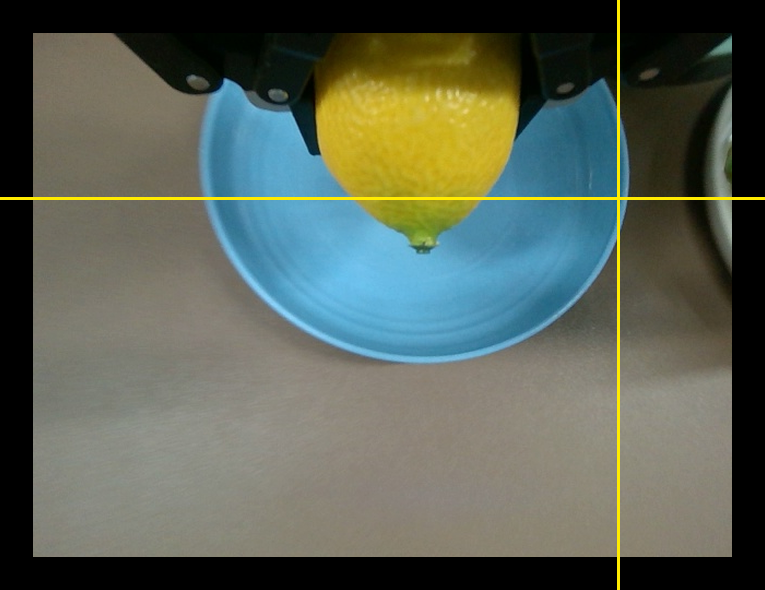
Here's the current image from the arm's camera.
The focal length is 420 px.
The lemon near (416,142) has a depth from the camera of 0.102 m.
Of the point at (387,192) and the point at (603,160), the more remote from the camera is the point at (603,160).
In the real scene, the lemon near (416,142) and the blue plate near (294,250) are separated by 0.104 m, point to point.
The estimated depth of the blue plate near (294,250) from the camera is 0.193 m.
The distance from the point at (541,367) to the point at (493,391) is 0.026 m.
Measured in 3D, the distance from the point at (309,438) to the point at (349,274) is 0.077 m.
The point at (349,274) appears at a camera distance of 0.195 m.
